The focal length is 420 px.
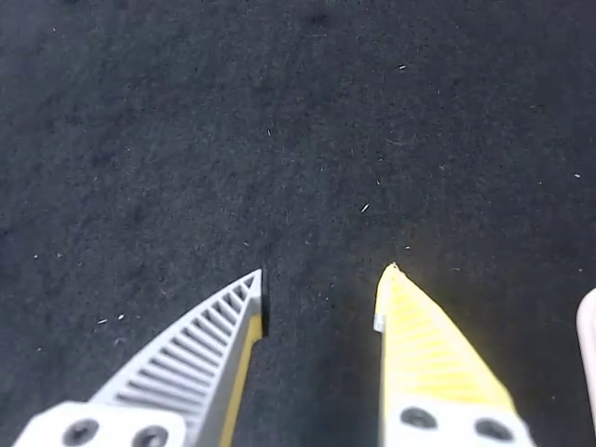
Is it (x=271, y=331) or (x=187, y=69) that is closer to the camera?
(x=271, y=331)

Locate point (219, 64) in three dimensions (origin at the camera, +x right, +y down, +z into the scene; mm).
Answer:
(-44, -88, 236)

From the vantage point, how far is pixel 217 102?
8.80 inches

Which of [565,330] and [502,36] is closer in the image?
[565,330]

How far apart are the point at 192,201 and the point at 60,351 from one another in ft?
0.27

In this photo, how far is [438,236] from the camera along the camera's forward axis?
0.18 m

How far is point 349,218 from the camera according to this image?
0.622 feet

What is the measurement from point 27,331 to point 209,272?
7.8cm

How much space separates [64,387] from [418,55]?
23.0 cm

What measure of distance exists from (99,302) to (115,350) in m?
0.02

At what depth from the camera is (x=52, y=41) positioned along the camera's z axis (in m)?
0.25

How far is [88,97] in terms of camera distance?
230 millimetres

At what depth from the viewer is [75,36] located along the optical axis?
9.90 inches

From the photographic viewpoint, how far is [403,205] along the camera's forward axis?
19.1 cm

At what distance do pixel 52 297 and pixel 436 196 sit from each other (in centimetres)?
17.4

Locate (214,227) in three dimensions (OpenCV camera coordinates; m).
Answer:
(-0.038, 0.002, 0.191)

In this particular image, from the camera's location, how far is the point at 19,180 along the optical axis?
20.8 centimetres

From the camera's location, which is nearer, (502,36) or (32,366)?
(32,366)

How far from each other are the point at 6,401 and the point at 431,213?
19.0 cm

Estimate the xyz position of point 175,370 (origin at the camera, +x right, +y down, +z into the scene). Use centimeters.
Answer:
(-2.6, 3.1, 8.9)

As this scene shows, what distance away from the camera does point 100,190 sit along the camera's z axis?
8.00 inches
